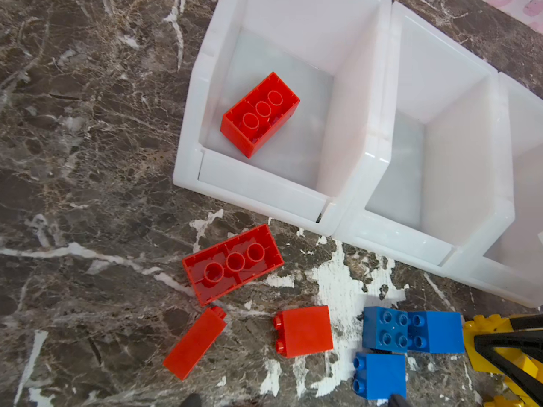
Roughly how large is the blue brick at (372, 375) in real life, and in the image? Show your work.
True size ≈ 4.3 cm
Edges: (354, 375), (405, 375)
Size in pixels = 405 − 354 = 51 px
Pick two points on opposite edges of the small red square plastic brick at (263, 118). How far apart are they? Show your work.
True size ≈ 3.6 cm
Edges: (243, 98), (276, 131)
Size in pixels = √((276 − 243)² + (131 − 98)²) = 47 px
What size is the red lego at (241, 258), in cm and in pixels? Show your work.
True size ≈ 6.5 cm
Edges: (191, 283), (275, 242)
Size in pixels = √((275 − 191)² + (283 − 242)²) = 93 px
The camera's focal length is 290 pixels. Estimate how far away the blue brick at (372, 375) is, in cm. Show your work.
Distance = focal length × true size / size in pixels = 290 × 4.3 / 51 = 24.5 cm
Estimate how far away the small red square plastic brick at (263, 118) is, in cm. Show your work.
Distance = focal length × true size / size in pixels = 290 × 3.6 / 47 = 22.2 cm
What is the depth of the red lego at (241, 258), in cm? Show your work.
Distance = focal length × true size / size in pixels = 290 × 6.5 / 93 = 20.3 cm
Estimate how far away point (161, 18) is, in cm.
24.4
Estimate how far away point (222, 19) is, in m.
0.17
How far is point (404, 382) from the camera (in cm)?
23.6
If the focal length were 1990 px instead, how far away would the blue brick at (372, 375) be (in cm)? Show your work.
Distance = focal length × true size / size in pixels = 1990 × 4.3 / 51 = 167.8 cm
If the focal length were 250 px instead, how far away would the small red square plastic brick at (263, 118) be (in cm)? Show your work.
Distance = focal length × true size / size in pixels = 250 × 3.6 / 47 = 19.1 cm
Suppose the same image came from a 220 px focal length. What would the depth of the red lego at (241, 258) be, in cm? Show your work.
Distance = focal length × true size / size in pixels = 220 × 6.5 / 93 = 15.4 cm
